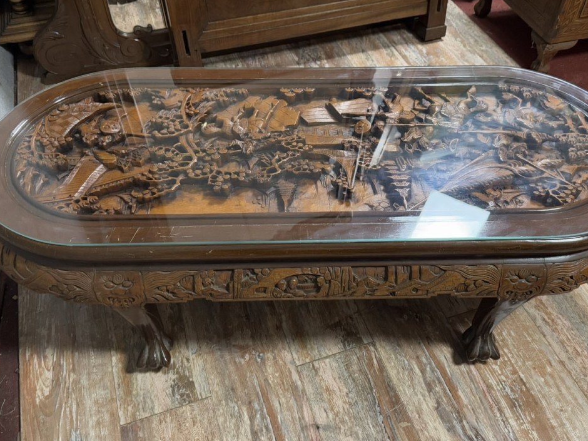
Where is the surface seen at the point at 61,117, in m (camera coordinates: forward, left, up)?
(1.23, 0.55, 0.25)

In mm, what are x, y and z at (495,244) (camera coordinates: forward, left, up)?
(981, -389, -46)

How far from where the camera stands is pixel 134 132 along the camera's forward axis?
4.01 ft

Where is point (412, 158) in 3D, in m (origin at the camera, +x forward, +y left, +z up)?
(1.16, -0.27, 0.14)

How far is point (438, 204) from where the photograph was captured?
1.05 metres

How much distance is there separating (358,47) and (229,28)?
60cm

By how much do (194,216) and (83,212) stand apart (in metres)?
0.23

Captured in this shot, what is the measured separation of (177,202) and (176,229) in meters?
0.09

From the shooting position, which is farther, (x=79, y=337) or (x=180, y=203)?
(x=79, y=337)

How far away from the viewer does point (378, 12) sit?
218cm

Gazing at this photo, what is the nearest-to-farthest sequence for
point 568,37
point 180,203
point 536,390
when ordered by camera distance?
point 180,203 < point 536,390 < point 568,37

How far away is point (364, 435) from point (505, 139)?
770 mm

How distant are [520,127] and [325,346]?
0.73 meters

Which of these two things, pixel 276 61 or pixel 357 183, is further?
pixel 276 61

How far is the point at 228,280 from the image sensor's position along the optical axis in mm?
1045

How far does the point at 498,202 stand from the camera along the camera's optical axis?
1.05 m

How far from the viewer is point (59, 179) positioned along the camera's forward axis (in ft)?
3.62

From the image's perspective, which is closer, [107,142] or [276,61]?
[107,142]

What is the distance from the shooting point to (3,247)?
1040 mm

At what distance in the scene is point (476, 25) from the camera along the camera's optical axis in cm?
240

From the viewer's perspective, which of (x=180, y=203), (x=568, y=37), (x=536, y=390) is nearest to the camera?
(x=180, y=203)

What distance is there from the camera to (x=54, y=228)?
3.26ft

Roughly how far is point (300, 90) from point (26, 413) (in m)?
1.03
